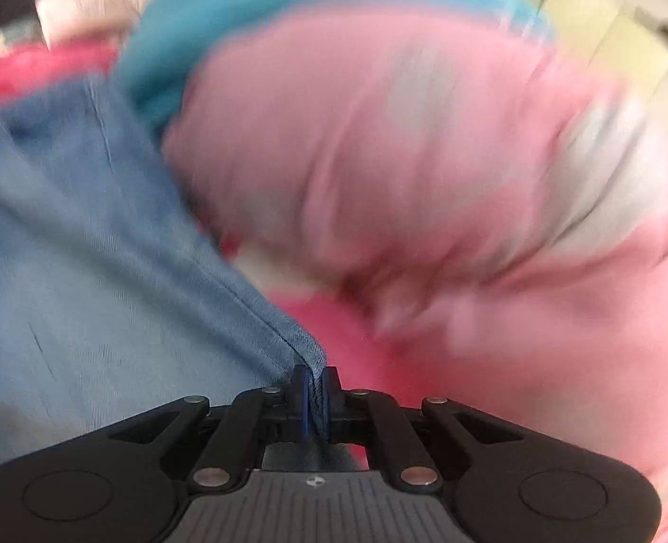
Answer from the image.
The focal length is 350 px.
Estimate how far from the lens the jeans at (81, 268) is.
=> Around 115 millimetres
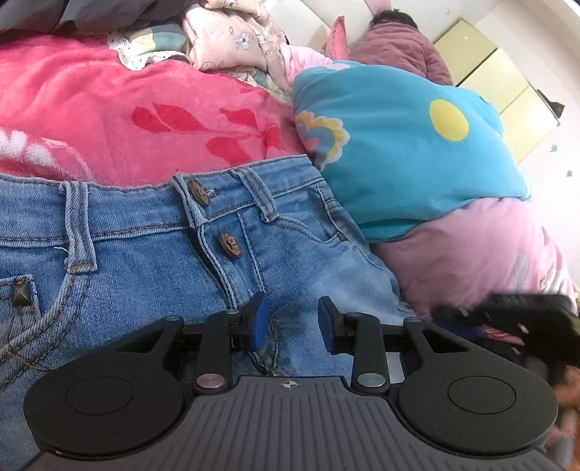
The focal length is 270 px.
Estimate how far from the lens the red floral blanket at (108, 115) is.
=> Around 156 millimetres
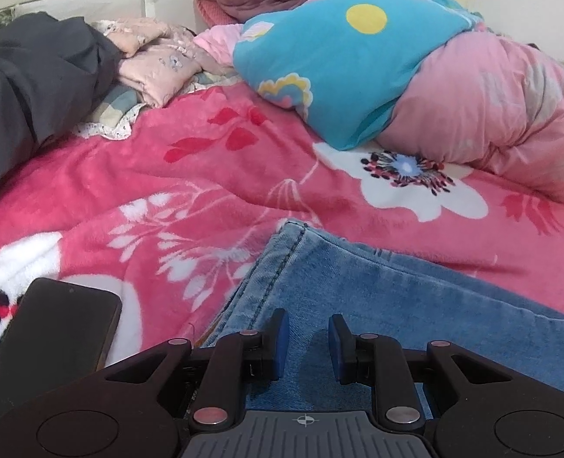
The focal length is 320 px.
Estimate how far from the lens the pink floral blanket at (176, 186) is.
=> Around 256 millimetres
